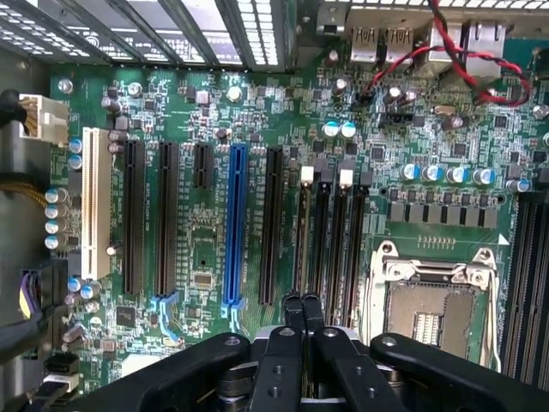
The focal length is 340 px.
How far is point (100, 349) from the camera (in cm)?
21.0
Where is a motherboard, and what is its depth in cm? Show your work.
Location: (226, 190)
Endpoints: (63, 227), (516, 201)
Apparent size = √((516 - 63)² + (227 - 201)²) = 454 px
True size ≈ 26.5 cm
Depth = focal length × true size / apparent size = 340 × 26.5 / 454 = 19.8 cm
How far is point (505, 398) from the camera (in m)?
0.074
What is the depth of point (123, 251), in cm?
19.8
